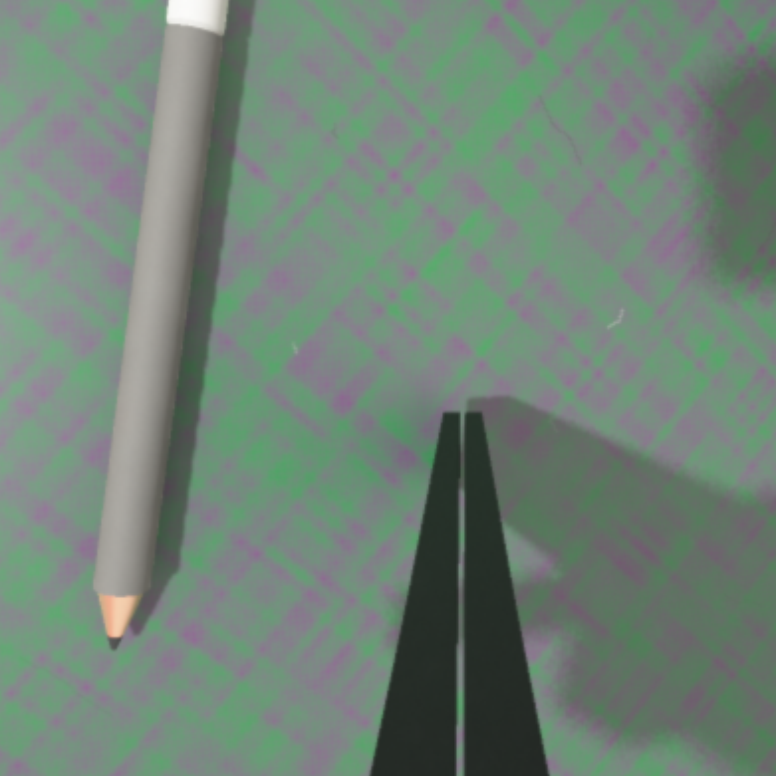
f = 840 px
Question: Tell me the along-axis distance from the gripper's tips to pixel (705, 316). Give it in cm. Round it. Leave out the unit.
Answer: 3

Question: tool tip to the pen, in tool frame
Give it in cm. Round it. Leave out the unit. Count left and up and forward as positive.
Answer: [5, 4, -1]

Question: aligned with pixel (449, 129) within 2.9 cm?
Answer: Nope.

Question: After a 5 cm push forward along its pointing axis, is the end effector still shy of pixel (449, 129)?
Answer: Nope.

